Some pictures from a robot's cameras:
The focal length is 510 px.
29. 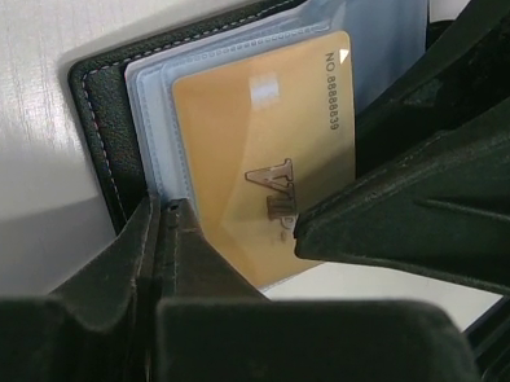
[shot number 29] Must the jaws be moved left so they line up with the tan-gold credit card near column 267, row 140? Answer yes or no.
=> No
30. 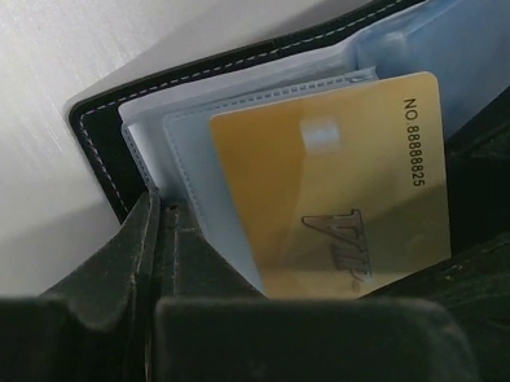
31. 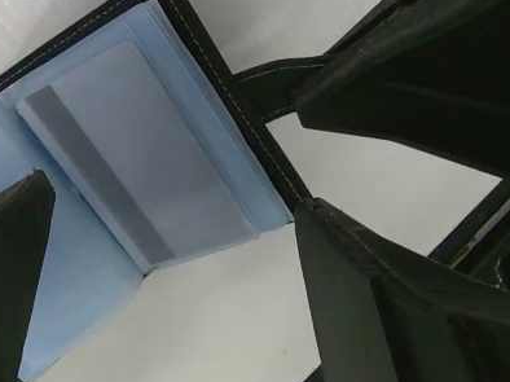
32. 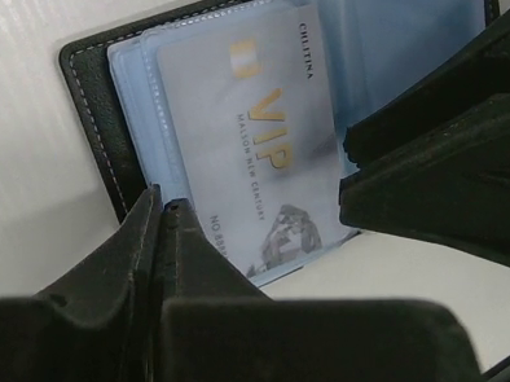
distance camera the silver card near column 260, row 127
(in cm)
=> Seen from the camera, the silver card near column 260, row 127 lies at a depth of 16.5 centimetres.
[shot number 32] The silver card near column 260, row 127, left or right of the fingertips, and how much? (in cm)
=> With respect to the gripper tips, the lateral displacement of the silver card near column 260, row 127 is 2.9 centimetres to the right.
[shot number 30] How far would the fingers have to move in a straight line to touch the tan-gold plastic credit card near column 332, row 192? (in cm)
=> The gap from the gripper tips to the tan-gold plastic credit card near column 332, row 192 is around 4.7 centimetres.
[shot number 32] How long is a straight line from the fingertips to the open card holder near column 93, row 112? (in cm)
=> Measured at the fingertips, my distance to the open card holder near column 93, row 112 is 3.8 centimetres.
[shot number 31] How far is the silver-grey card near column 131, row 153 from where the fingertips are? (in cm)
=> The Euclidean distance from the gripper fingertips to the silver-grey card near column 131, row 153 is 4.0 centimetres.
